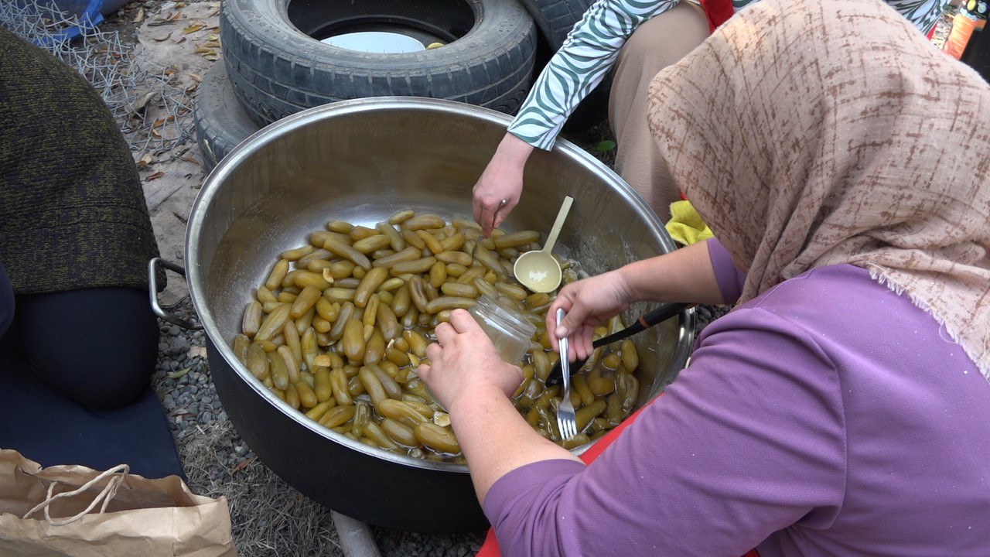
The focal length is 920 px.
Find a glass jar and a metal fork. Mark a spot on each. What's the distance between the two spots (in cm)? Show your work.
Glass jar: at (504, 328), depth ≈ 127.2 cm
Metal fork: at (565, 397), depth ≈ 122.3 cm
Difference in the image plane ≈ 12.0 cm
Depth difference = 127.2 - 122.3 = 4.9 cm
Distance = √(difference in the image plane² + depth difference²) = √(12.0² + 4.9²) = 13.0 cm
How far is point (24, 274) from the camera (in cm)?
139.2
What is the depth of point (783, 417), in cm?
77.2
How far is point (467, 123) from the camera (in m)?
1.476
